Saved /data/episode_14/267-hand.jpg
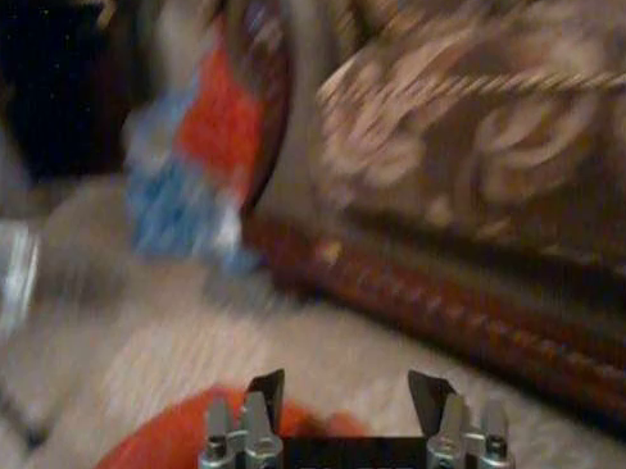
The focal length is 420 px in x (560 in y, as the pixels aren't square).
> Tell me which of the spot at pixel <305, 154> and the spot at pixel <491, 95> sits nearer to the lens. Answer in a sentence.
Measured from the camera, the closer of the spot at pixel <305, 154> and the spot at pixel <491, 95> is the spot at pixel <491, 95>.
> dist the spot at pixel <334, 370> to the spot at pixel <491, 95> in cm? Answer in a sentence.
A straight line from the spot at pixel <334, 370> to the spot at pixel <491, 95> would be 45.4 centimetres long.
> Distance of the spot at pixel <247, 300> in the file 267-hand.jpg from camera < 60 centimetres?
no
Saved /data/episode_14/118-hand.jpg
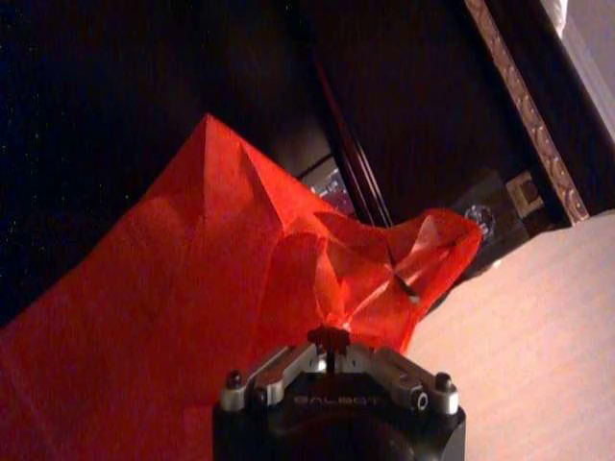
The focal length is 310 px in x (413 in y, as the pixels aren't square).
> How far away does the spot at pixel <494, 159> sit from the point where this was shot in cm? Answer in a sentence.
Measured from the camera, the spot at pixel <494, 159> is 29.0 centimetres away.
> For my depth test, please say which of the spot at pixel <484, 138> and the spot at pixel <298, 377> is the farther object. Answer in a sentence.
Measured from the camera, the farther of the spot at pixel <484, 138> and the spot at pixel <298, 377> is the spot at pixel <484, 138>.
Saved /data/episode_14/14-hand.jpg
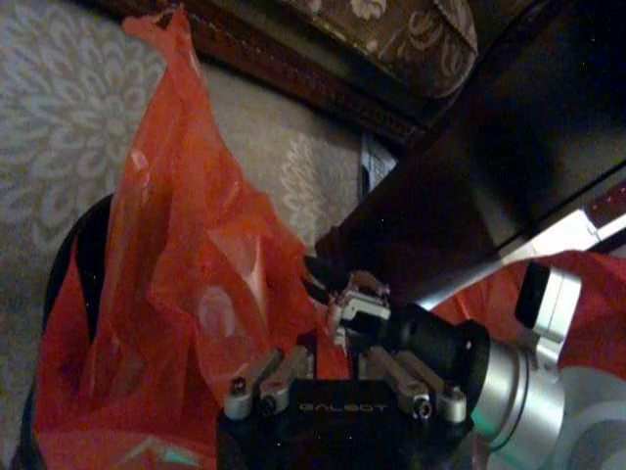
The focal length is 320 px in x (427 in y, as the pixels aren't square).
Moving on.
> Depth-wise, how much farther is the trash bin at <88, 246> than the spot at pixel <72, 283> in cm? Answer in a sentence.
Compared with the spot at pixel <72, 283>, the trash bin at <88, 246> is farther from the lens by 4.1 centimetres.
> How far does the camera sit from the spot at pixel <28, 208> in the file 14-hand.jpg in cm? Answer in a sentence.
The range from the camera to the spot at pixel <28, 208> in the file 14-hand.jpg is 46.9 centimetres.
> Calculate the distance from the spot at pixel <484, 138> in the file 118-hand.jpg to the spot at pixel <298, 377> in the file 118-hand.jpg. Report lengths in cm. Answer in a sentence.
The 3D distance between the spot at pixel <484, 138> in the file 118-hand.jpg and the spot at pixel <298, 377> in the file 118-hand.jpg comes to 25.6 centimetres.
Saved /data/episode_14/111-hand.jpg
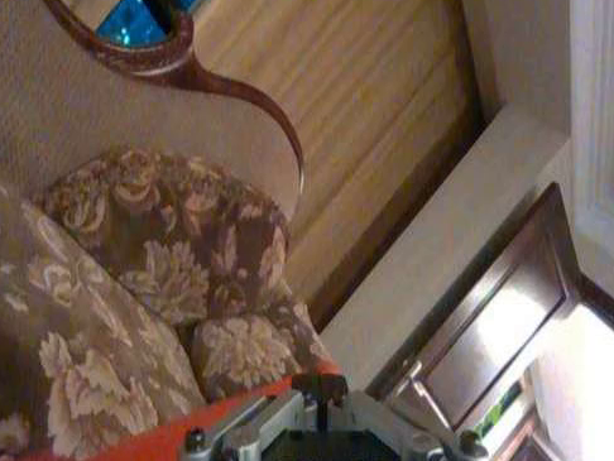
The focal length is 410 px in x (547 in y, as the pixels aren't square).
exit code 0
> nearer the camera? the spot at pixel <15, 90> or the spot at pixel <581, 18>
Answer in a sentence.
Comparing the spot at pixel <15, 90> and the spot at pixel <581, 18>, the smaller distance from the camera belongs to the spot at pixel <15, 90>.
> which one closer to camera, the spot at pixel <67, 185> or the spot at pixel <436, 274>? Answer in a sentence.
When the spot at pixel <67, 185> and the spot at pixel <436, 274> are compared by distance to the camera, the closer is the spot at pixel <67, 185>.
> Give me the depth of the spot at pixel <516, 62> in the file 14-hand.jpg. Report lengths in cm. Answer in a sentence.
Looking through the camera, the spot at pixel <516, 62> in the file 14-hand.jpg is about 52.9 centimetres away.
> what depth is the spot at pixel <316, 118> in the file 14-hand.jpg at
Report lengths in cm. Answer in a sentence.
The range from the camera to the spot at pixel <316, 118> in the file 14-hand.jpg is 108.6 centimetres.
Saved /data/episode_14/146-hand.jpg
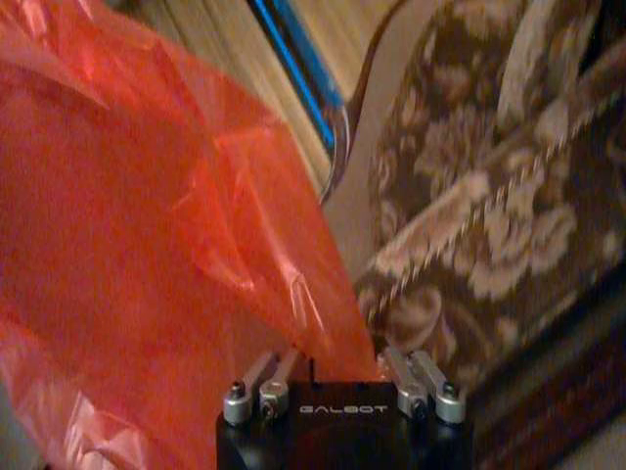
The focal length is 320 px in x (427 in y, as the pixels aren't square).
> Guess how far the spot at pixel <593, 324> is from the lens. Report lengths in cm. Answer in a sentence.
As far as I can tell, the spot at pixel <593, 324> is 58.8 centimetres from the camera.
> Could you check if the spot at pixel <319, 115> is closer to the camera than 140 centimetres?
no
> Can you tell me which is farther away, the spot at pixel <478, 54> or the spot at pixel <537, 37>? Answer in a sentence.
Given the spot at pixel <478, 54> and the spot at pixel <537, 37>, the farther one from the lens is the spot at pixel <478, 54>.
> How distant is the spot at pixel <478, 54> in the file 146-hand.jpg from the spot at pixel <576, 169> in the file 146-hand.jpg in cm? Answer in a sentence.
The Euclidean distance from the spot at pixel <576, 169> in the file 146-hand.jpg to the spot at pixel <478, 54> in the file 146-hand.jpg measures 78.5 centimetres.
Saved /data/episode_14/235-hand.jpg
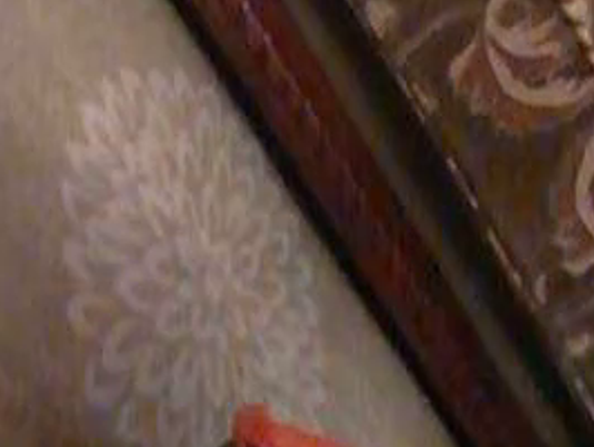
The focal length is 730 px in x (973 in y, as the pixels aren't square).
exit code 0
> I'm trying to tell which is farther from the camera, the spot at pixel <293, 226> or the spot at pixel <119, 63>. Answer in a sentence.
Of the spot at pixel <293, 226> and the spot at pixel <119, 63>, the more distant from the viewpoint is the spot at pixel <293, 226>.
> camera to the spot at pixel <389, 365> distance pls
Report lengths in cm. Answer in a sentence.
The spot at pixel <389, 365> sits 117.6 centimetres from the camera.
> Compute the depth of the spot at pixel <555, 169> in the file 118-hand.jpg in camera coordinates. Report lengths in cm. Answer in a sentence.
Along the camera's viewing axis, the spot at pixel <555, 169> in the file 118-hand.jpg is 26.5 centimetres out.
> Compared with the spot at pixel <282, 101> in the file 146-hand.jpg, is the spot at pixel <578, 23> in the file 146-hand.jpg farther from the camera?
no
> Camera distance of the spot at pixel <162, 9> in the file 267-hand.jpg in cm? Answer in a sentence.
The distance from the camera to the spot at pixel <162, 9> in the file 267-hand.jpg is 212.9 centimetres.
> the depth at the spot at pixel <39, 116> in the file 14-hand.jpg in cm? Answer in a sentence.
The spot at pixel <39, 116> in the file 14-hand.jpg appears at a camera distance of 52.5 centimetres.
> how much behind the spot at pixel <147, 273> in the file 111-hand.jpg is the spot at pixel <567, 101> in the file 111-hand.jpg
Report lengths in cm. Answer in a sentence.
Relative to the camera, the spot at pixel <567, 101> in the file 111-hand.jpg is deeper than the spot at pixel <147, 273> in the file 111-hand.jpg by 110.9 centimetres.
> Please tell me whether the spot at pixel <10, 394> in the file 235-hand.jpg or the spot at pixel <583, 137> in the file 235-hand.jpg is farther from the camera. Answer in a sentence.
Given the spot at pixel <10, 394> in the file 235-hand.jpg and the spot at pixel <583, 137> in the file 235-hand.jpg, the farther one from the lens is the spot at pixel <583, 137> in the file 235-hand.jpg.
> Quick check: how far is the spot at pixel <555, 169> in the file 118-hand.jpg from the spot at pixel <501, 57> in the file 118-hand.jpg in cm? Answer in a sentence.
The 3D distance between the spot at pixel <555, 169> in the file 118-hand.jpg and the spot at pixel <501, 57> in the file 118-hand.jpg comes to 8.9 centimetres.
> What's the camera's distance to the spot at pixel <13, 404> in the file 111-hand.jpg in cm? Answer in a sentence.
The spot at pixel <13, 404> in the file 111-hand.jpg lies at roughly 57.2 centimetres from the camera.
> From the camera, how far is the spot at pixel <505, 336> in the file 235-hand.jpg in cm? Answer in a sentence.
The spot at pixel <505, 336> in the file 235-hand.jpg appears at a camera distance of 105.4 centimetres.
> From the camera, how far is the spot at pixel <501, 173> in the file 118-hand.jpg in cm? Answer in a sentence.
The distance from the camera to the spot at pixel <501, 173> in the file 118-hand.jpg is 28.6 centimetres.
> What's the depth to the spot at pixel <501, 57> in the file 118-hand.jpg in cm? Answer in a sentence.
The spot at pixel <501, 57> in the file 118-hand.jpg sits 28.1 centimetres from the camera.
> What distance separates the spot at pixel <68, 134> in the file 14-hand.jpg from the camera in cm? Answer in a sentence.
Seen from the camera, the spot at pixel <68, 134> in the file 14-hand.jpg lies at a depth of 54.5 centimetres.
